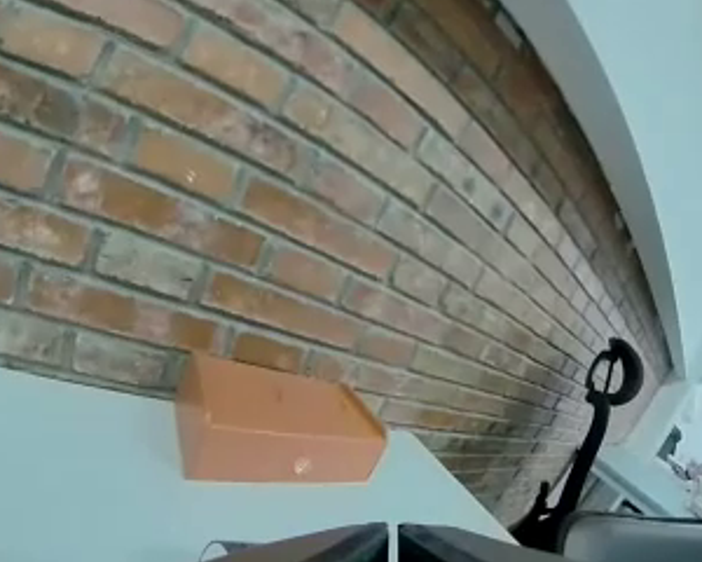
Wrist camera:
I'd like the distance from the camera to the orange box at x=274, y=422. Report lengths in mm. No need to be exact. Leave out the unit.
351
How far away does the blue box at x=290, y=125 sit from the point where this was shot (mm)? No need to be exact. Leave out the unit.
not in view
